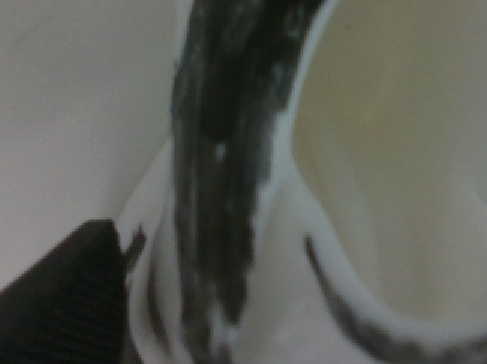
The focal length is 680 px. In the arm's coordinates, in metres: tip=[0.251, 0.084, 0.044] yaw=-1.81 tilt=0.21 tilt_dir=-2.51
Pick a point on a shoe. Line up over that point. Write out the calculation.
Shoe: at (378, 110)
Where the gripper would land: (331, 260)
Error right in the image ≈ 0.012 m
Error up in the image ≈ 0.022 m
Image right, in the arm's axes = (cos(yaw), sin(yaw)) = (cos(-1.81), sin(-1.81)) = (-0.237, -0.972)
Image up, in the arm's axes = (-sin(yaw), cos(yaw)) = (0.972, -0.237)
Move = error right · image right + error up · image up = 0.012 · (-0.237, -0.972) + 0.022 · (0.972, -0.237) = (0.019, -0.017) m
Target = tip + move = (0.251, 0.084) + (0.019, -0.017) = (0.270, 0.067) m
Length of the move = √(0.019² + (-0.017)²) = 0.025 m
Lined up before the move (within 0.02 m)? 0.025 ≥ 0.02, so no
